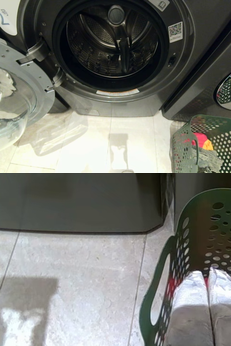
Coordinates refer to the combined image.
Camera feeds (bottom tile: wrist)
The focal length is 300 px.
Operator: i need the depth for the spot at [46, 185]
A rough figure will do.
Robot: approx. 682 mm
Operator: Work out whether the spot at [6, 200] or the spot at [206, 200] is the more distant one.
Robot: the spot at [6, 200]
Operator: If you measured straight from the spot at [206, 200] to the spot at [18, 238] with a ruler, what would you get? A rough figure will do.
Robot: approx. 569 mm
